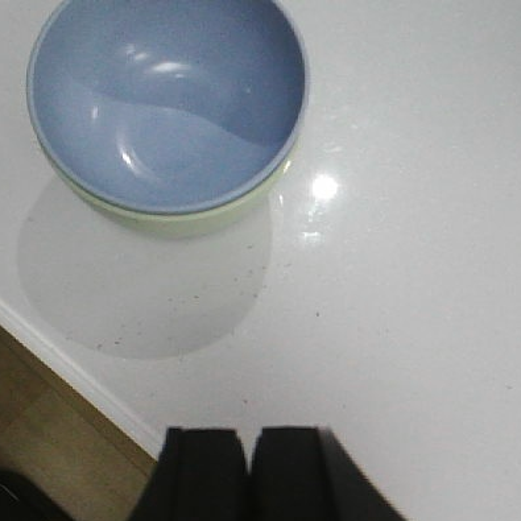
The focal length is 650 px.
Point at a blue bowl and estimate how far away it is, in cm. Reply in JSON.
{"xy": [166, 104], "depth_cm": 36.9}
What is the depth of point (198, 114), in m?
0.37
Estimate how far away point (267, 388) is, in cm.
33.1
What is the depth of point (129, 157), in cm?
36.4
